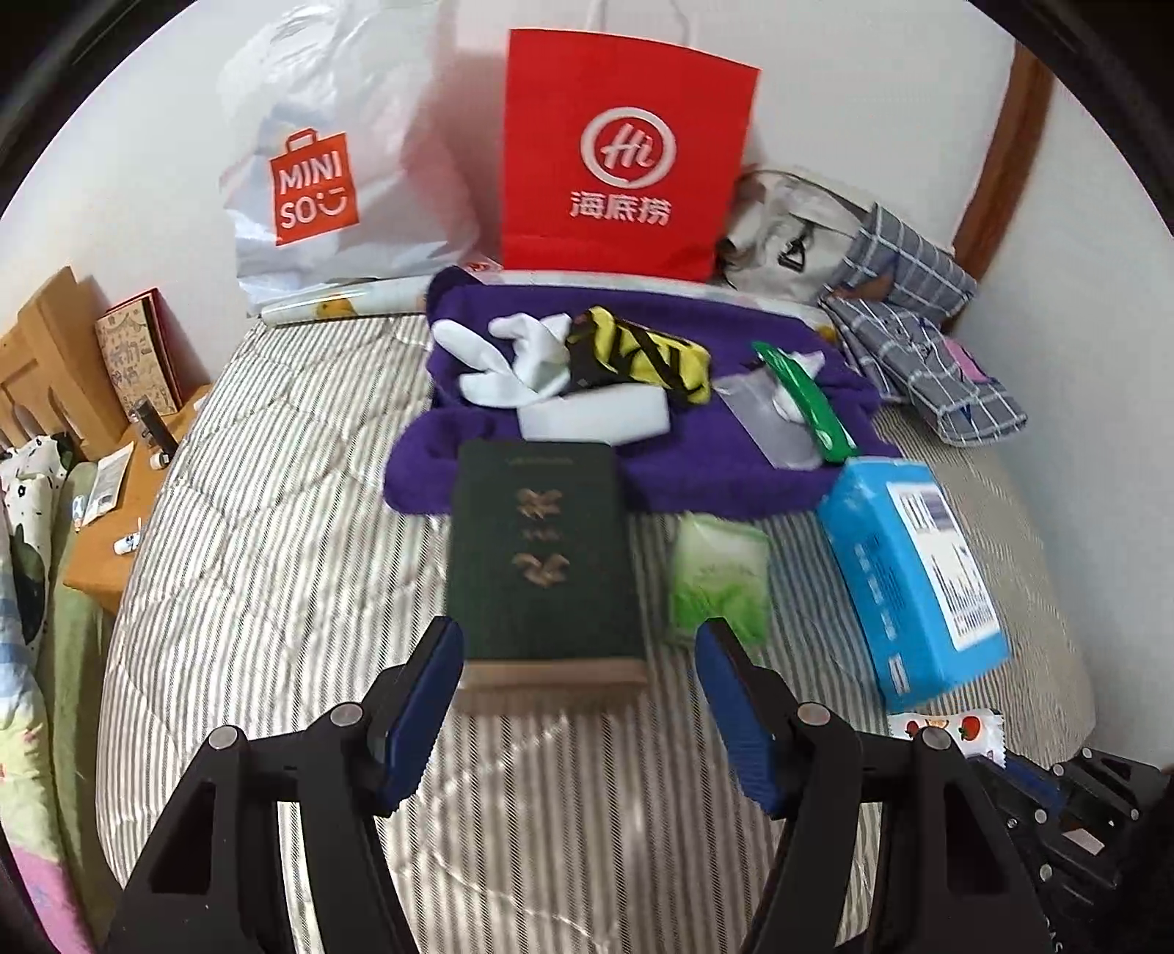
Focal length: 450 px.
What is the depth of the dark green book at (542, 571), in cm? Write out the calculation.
Real span ≈ 7.4 cm
Endpoints: (448, 579), (630, 564)
Span in pixels = √((630 - 448)² + (579 - 564)²) = 183 px
Depth = focal length × real span / span in pixels = 450 × 7.4 / 183 = 18.2 cm
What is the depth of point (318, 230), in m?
0.286
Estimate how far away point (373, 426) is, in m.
0.296
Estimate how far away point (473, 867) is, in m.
0.155
